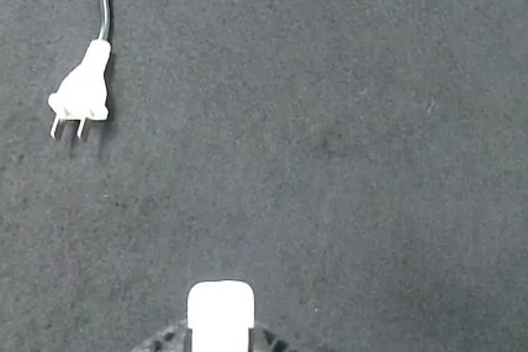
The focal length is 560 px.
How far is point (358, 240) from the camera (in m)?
0.23
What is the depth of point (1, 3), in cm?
24.9
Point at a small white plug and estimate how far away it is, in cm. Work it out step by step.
Position in the image: (80, 96)
Edges: (58, 88), (105, 89)
Size in the image = sqrt((105 - 58)^2 + (89 - 88)^2) = 47 px
Physical size ≈ 1.9 cm
Distance = focal length * physical size / size in the image = 560 * 1.9 / 47 = 22.6 cm
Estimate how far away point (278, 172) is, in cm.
23.7
